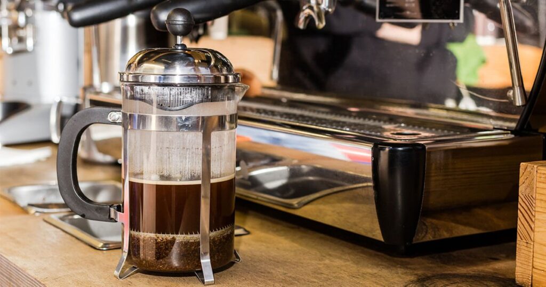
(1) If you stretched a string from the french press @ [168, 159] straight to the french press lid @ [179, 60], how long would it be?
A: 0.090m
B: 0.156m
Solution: A
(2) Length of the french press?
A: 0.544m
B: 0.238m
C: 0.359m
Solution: B
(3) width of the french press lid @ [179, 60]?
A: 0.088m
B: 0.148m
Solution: A
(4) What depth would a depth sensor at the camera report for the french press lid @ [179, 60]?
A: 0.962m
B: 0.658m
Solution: A
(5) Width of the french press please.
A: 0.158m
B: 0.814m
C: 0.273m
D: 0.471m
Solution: A
